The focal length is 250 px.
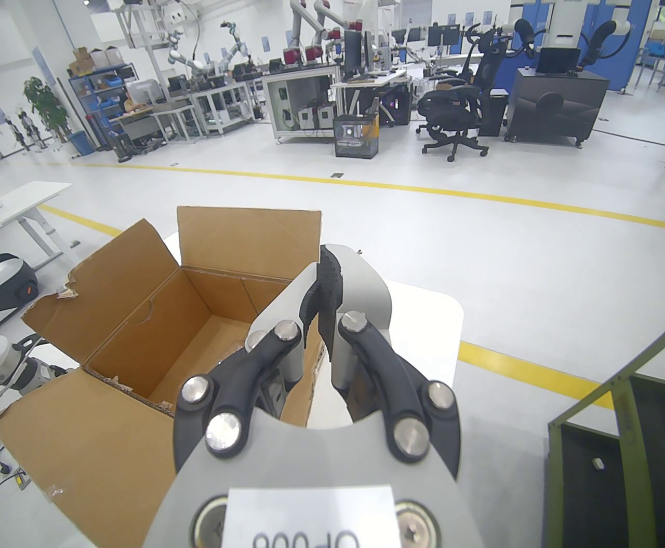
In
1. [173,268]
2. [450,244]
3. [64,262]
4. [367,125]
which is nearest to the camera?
[173,268]

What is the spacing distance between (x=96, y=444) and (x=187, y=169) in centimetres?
373.3

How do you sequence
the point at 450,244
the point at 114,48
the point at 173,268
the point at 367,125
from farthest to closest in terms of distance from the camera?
the point at 114,48
the point at 367,125
the point at 450,244
the point at 173,268

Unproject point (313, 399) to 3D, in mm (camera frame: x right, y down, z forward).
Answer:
(-14, 234, 430)

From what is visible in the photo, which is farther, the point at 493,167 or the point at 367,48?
the point at 367,48

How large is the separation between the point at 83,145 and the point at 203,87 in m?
2.732

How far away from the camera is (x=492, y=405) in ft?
2.929

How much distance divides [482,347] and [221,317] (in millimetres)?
1089

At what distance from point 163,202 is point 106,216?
1.940 feet

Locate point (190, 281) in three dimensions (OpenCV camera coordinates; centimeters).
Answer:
(-27.9, 3.4, 53.1)

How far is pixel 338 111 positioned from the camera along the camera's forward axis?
300.6 cm

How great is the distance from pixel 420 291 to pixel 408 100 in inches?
153.21

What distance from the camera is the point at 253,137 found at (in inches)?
159.57

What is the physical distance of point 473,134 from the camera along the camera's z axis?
2873 millimetres

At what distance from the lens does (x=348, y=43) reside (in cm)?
255.4

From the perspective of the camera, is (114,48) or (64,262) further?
(114,48)

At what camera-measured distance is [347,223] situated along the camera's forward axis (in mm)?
1906

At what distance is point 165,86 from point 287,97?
8.449ft

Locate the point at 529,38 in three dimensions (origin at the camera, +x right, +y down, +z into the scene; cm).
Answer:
(218.3, -236.6, 225.0)

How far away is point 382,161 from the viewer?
2.691 meters

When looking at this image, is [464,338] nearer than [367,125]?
Yes

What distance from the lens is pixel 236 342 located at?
53.5 centimetres

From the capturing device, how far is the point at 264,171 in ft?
9.554
